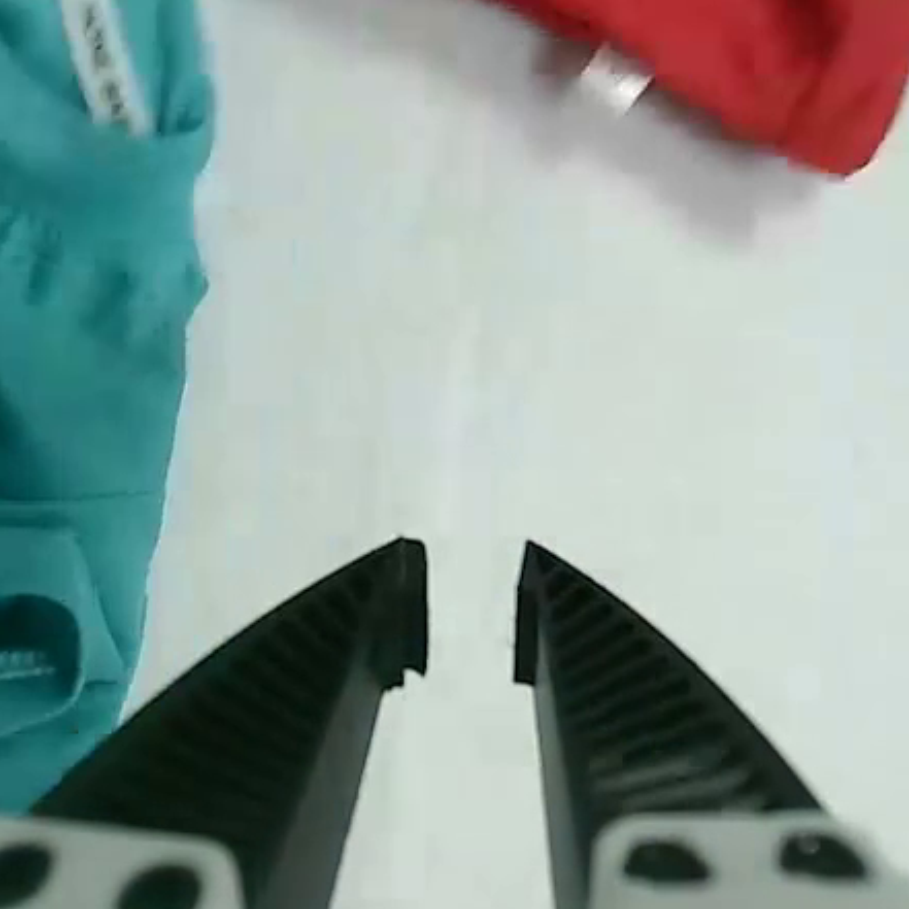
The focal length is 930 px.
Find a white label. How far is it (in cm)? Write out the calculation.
Location: (93, 25)
Edge pixels: (75, 61), (124, 46)
Apparent size = sqrt((124 - 75)**2 + (61 - 46)**2) = 51 px
True size ~ 1.0 cm
Depth = focal length * true size / apparent size = 930 * 1.0 / 51 = 18.2 cm
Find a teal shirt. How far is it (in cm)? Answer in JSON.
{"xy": [1, 283], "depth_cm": 18.5}
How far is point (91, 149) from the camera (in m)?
0.188
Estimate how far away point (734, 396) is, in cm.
24.0
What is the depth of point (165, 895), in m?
0.070
